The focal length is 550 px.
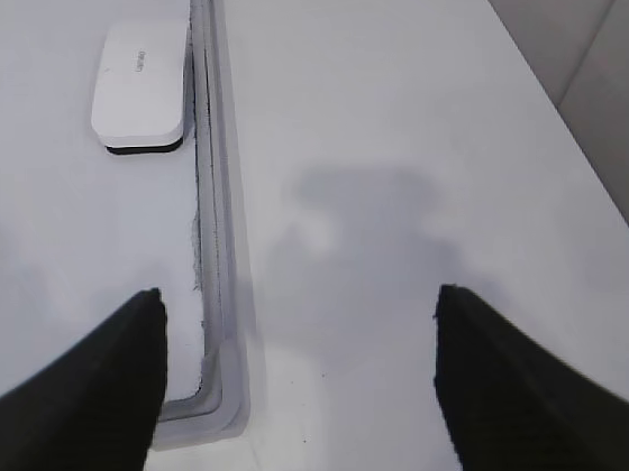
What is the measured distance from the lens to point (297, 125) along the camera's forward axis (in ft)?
1.40

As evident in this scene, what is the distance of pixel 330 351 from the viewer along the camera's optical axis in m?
0.33

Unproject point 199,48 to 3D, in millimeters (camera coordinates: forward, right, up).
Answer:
(458, -97, 158)

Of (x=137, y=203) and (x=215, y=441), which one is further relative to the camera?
(x=137, y=203)

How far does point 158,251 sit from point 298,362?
0.11 m

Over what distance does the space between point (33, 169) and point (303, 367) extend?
0.23 meters

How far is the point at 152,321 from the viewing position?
0.360 ft

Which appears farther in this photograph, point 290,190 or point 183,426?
point 290,190

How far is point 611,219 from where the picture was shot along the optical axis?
0.39 meters

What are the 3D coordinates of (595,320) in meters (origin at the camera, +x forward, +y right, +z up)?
(0.343, 0.171, -0.051)

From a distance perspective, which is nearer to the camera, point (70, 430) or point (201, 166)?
point (70, 430)

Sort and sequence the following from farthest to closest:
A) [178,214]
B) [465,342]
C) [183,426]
[178,214], [183,426], [465,342]

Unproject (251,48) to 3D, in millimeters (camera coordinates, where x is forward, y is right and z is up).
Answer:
(477, -56, 165)

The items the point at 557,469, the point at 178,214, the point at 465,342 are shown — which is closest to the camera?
the point at 557,469

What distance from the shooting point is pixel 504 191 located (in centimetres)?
39.7

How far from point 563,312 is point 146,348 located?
0.30 metres

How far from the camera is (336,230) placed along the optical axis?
0.37 meters

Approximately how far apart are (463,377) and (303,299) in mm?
241

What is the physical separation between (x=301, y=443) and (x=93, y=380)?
0.23 m

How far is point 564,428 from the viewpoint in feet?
0.23

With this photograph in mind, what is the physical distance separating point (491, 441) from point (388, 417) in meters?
0.22

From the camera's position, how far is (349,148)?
415mm

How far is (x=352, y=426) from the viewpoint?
0.30m
